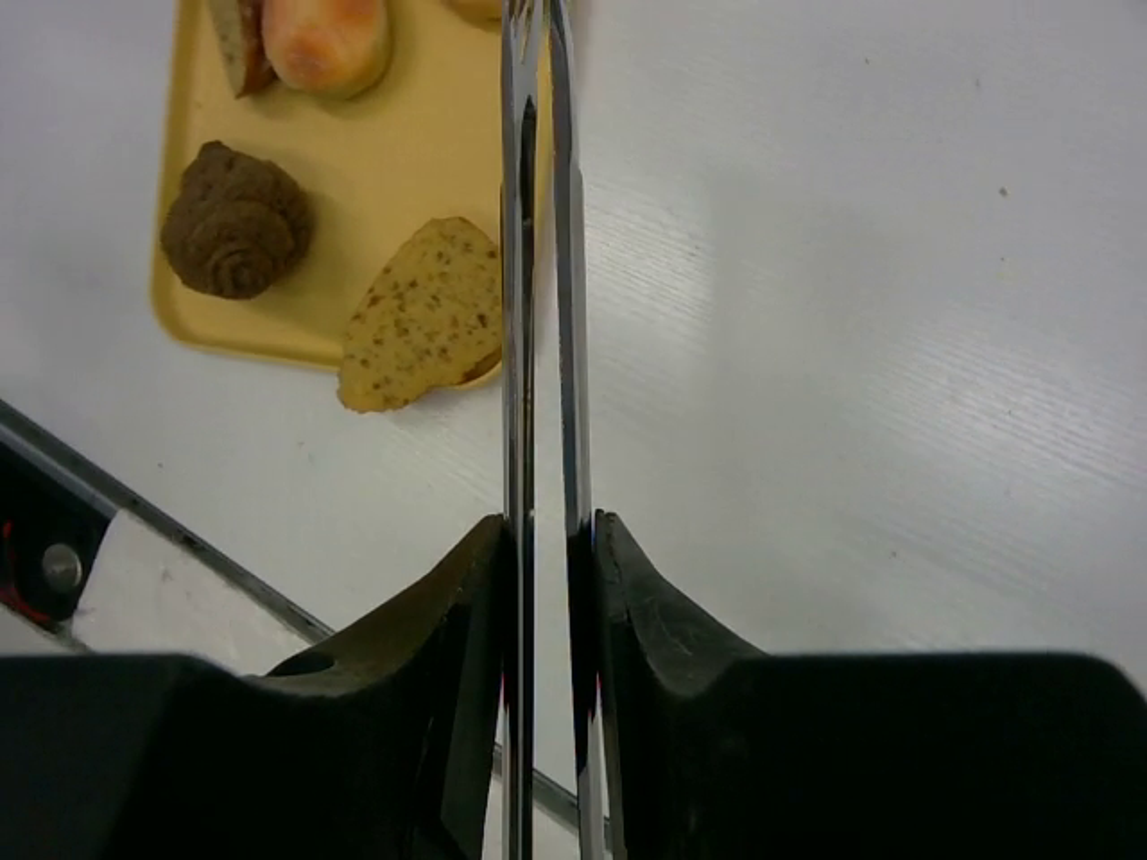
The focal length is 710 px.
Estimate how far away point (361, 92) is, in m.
0.34
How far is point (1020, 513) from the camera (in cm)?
27.0
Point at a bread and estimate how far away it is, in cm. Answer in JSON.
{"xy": [328, 45], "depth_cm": 31.8}
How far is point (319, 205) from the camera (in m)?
0.35
